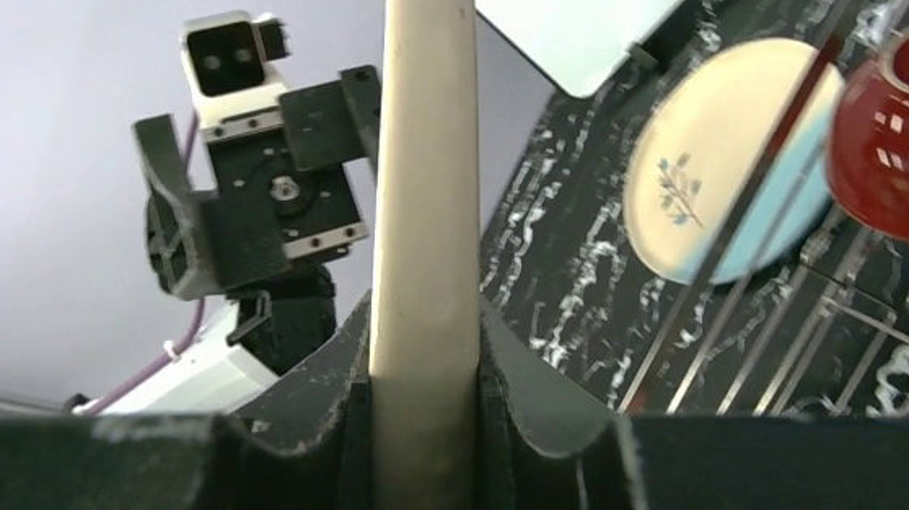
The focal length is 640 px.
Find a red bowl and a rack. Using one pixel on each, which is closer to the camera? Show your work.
Red bowl: at (890, 136), depth ≈ 28.8 cm
Rack: at (893, 323), depth ≈ 36.7 cm
Comparison: 28.8 < 36.7
Closer: red bowl
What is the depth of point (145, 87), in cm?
71.8
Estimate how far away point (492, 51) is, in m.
0.799
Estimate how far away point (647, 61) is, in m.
0.637
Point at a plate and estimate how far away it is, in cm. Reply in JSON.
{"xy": [698, 149], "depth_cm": 54.3}
